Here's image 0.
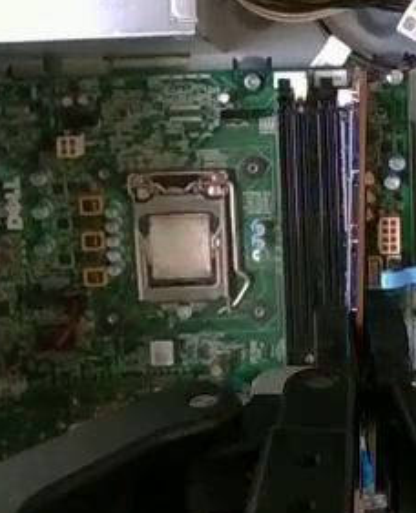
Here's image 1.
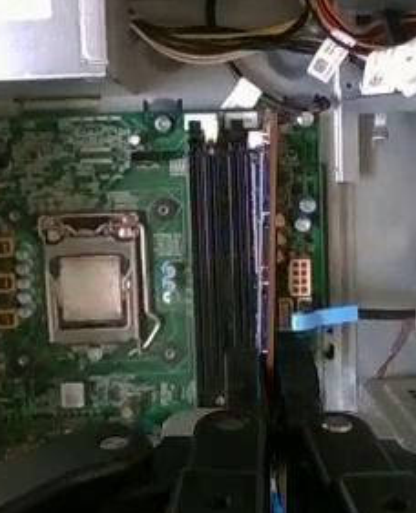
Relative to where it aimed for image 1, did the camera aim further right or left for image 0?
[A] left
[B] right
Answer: A
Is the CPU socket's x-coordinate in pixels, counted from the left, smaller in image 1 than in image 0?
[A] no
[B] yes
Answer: B
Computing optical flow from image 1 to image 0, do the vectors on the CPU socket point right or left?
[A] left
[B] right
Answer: B
